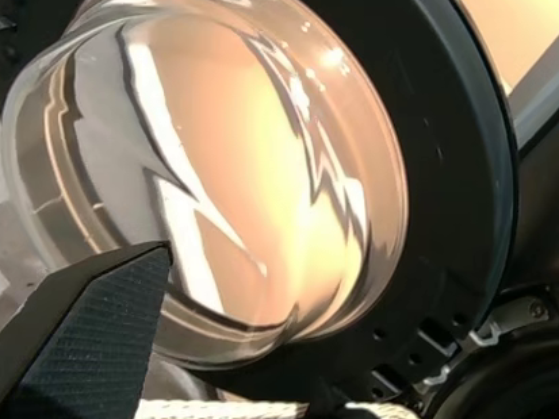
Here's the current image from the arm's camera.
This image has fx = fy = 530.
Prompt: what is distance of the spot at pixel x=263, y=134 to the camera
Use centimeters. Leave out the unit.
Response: 31.5

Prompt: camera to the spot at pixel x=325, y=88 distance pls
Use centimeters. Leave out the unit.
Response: 28.8

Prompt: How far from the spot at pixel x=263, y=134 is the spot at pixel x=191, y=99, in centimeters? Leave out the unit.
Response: 5.0

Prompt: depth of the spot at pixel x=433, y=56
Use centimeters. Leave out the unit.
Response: 26.6

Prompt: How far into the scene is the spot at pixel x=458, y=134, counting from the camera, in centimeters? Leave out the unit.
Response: 27.8

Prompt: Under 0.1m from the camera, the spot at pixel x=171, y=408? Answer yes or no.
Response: no

